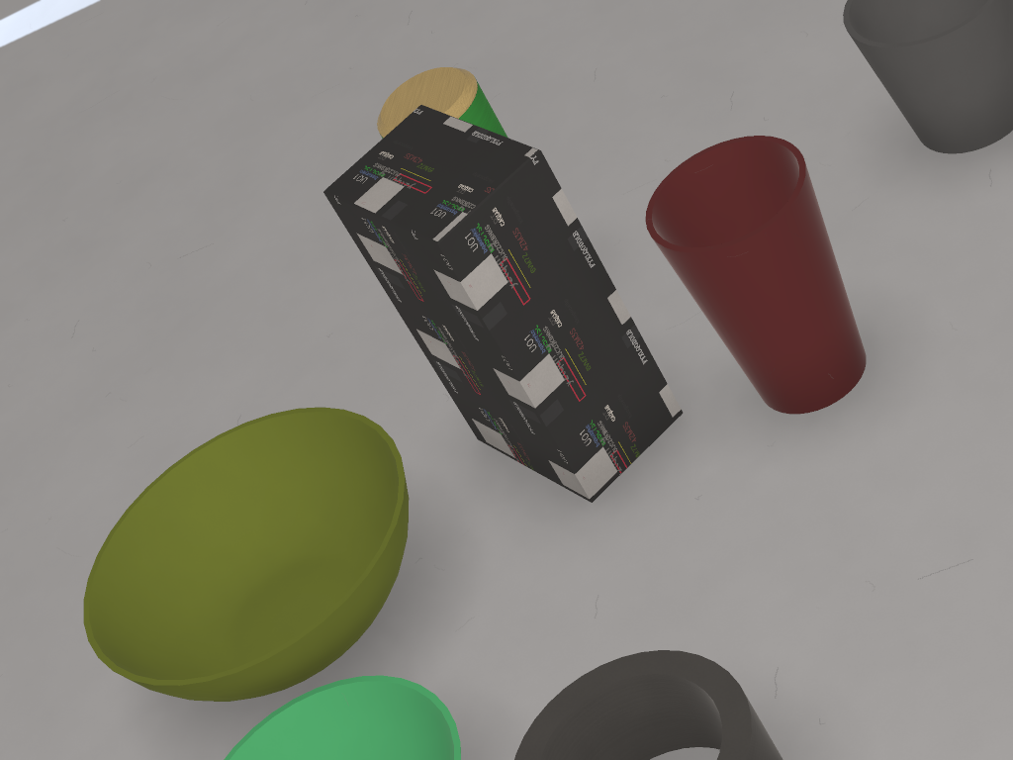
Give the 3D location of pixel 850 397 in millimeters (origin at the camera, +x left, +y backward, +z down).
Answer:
(-154, -1072, 8)

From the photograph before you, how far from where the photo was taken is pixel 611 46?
1364 millimetres

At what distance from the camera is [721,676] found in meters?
0.92

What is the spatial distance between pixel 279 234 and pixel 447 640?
0.38 m

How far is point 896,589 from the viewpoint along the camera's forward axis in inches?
38.53

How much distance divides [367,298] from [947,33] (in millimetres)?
355

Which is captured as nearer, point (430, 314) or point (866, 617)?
point (866, 617)

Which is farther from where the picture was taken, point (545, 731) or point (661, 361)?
point (661, 361)

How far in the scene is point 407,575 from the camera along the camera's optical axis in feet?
3.66

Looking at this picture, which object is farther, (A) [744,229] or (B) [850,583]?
(A) [744,229]

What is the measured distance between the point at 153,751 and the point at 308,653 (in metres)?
0.11

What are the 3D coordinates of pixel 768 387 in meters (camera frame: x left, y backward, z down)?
(-0.117, -1.071, 0.003)

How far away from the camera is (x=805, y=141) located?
1222mm

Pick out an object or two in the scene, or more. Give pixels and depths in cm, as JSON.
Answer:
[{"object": "cup", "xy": [762, 271], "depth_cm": 101.2}, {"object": "bowl", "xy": [252, 558], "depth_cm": 115.8}]

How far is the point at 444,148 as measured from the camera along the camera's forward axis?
1.04m

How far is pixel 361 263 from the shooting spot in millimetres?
1315

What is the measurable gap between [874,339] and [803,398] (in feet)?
0.16

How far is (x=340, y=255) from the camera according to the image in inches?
52.34
